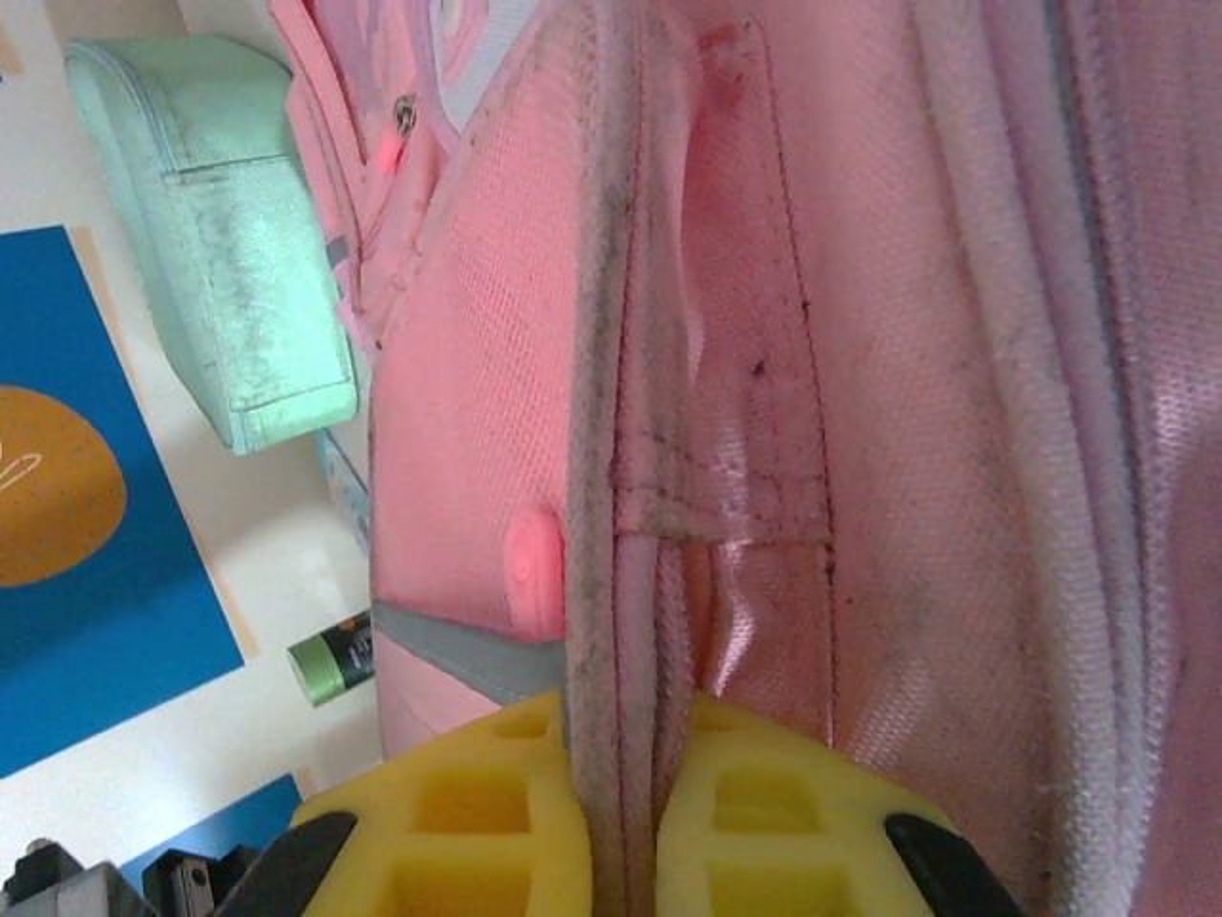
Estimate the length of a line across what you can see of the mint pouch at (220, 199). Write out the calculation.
Real size ~ 26.1 cm
Endpoints: (166, 40), (301, 434)
Apparent size = sqrt((301 - 166)**2 + (434 - 40)**2) = 416 px
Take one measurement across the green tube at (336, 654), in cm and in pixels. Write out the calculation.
Real size ~ 4.8 cm
Endpoints: (324, 629), (353, 687)
Apparent size = sqrt((353 - 324)**2 + (687 - 629)**2) = 65 px
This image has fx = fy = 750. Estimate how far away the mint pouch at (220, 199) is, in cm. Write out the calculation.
Depth = focal length * real size / apparent size = 750 * 26.1 / 416 = 47.1 cm
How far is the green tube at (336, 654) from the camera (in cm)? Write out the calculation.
Depth = focal length * real size / apparent size = 750 * 4.8 / 65 = 55.4 cm
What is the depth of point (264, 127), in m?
0.433
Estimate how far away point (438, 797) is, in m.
0.068
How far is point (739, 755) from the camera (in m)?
0.073
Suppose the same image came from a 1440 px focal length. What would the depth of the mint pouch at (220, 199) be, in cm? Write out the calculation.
Depth = focal length * real size / apparent size = 1440 * 26.1 / 416 = 90.3 cm
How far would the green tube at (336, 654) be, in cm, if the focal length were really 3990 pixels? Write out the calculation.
Depth = focal length * real size / apparent size = 3990 * 4.8 / 65 = 294.6 cm
